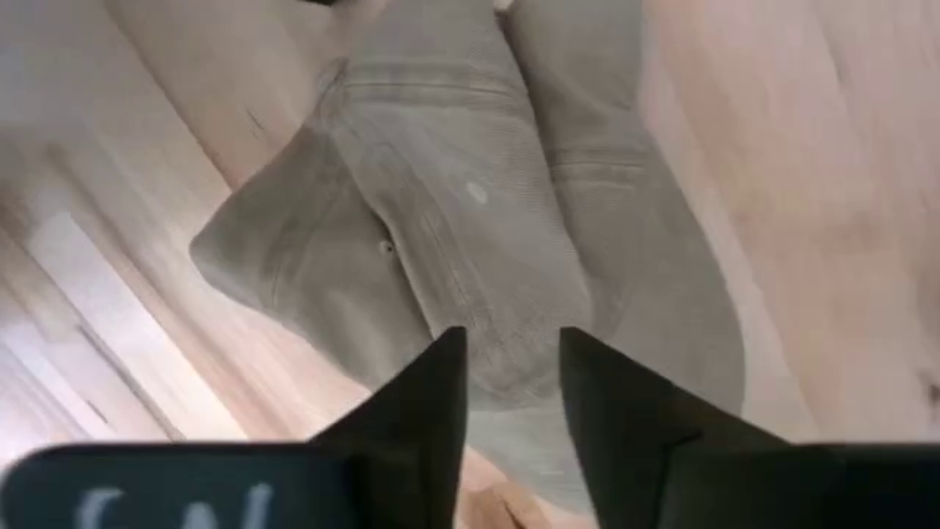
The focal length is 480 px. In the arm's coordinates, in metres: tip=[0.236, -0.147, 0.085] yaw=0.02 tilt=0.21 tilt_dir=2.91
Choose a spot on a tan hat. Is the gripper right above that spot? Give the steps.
Tan hat: at (485, 221)
Where the gripper would land: (542, 263)
Gap right in the image ≈ -0.021 m
Gap up in the image ≈ 0.016 m
Image right, in the arm's axes = (cos(yaw), sin(yaw)) = (cos(0.02), sin(0.02)) = (1.000, 0.020)
Image up, in the arm's axes = (-sin(yaw), cos(yaw)) = (-0.020, 1.000)
Move = gap right × image right + gap up × image up = -0.021 × (1.000, 0.020) + 0.016 × (-0.020, 1.000) = (-0.021, 0.016) m
Target = tip + move = (0.236, -0.147) + (-0.021, 0.016) = (0.215, -0.131) m
Distance to move = √((-0.021)² + 0.016²) = 0.026 m
Lined up (within 0.02 m)? 0.026 ≥ 0.02, so no
